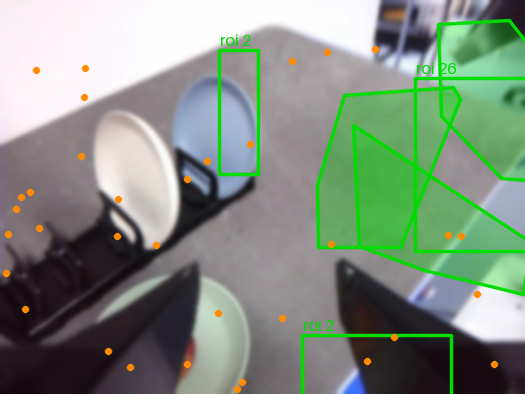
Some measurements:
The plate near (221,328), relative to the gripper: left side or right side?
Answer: left
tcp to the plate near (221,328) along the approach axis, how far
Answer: approximately 28.0 cm
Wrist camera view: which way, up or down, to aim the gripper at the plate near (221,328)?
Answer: down
